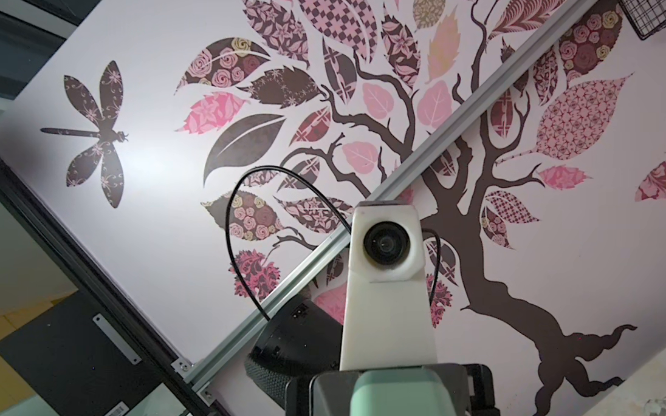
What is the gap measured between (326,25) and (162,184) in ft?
1.163

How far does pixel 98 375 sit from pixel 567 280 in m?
0.856

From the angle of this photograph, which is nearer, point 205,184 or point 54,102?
point 205,184

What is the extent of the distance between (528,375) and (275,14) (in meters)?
0.674

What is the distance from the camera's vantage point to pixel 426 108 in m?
0.633

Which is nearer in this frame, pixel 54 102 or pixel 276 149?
pixel 276 149

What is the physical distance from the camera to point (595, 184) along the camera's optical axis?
0.581 metres

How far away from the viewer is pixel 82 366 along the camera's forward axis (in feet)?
2.717

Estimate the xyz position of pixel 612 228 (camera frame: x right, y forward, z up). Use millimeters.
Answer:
(443, 577, -28)

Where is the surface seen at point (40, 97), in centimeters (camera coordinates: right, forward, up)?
(-45.1, 77.0, 15.9)

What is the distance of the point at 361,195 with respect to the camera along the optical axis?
2.177ft

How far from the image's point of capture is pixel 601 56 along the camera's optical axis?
57.2cm

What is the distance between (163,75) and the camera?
72.3cm

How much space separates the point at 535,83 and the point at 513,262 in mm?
262

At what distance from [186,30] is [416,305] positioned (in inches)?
25.68

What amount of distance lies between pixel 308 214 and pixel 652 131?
1.816 ft

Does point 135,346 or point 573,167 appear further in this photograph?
point 135,346

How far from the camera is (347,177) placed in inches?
26.24

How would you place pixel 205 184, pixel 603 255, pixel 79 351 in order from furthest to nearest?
pixel 79 351, pixel 205 184, pixel 603 255

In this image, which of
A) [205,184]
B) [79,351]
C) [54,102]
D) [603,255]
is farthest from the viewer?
[79,351]

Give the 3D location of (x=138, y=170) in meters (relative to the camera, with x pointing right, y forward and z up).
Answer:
(-0.302, 0.741, 0.052)

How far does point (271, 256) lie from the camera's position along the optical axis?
2.303 feet

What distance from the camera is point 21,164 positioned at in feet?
2.572
